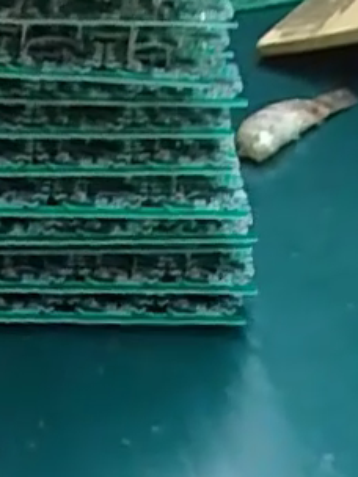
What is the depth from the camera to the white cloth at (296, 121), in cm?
47.8
